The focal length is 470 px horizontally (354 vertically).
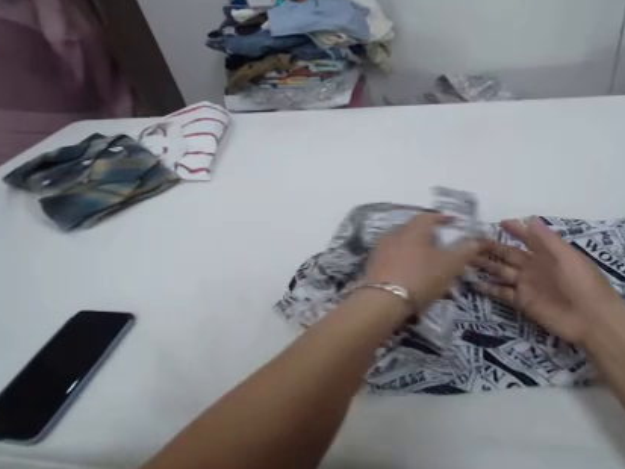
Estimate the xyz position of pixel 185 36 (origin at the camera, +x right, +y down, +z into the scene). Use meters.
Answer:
(-0.436, -0.909, 1.551)

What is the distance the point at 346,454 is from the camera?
1.360 ft

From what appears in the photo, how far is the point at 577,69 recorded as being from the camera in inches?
52.99

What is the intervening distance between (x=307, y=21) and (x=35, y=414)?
1.171m

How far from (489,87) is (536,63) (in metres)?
0.182

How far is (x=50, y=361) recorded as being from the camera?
22.24 inches

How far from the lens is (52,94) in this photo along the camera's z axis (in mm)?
1548

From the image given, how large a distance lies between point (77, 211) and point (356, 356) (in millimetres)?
607

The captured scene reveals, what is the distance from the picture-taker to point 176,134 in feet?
3.045

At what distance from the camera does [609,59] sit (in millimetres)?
1297

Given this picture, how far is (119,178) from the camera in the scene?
820 millimetres

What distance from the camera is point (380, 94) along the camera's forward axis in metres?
1.587

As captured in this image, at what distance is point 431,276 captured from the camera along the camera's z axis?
37.4 centimetres

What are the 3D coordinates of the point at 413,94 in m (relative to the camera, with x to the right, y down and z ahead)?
(0.361, -0.665, 1.562)

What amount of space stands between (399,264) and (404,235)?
0.129ft

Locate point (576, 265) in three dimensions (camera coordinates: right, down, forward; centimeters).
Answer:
(21.4, 3.3, 36.7)
